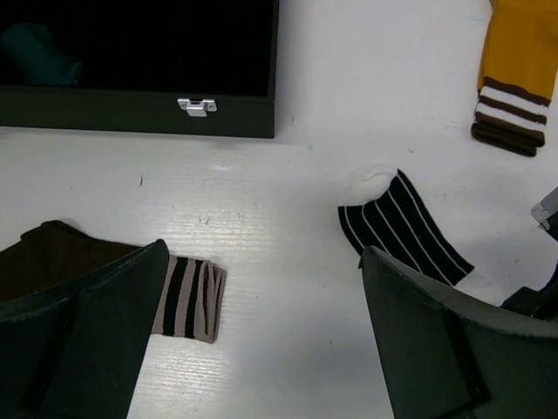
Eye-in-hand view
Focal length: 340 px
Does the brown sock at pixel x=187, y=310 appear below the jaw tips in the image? yes
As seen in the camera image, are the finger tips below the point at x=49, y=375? no
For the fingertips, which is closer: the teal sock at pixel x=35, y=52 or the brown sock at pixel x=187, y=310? the brown sock
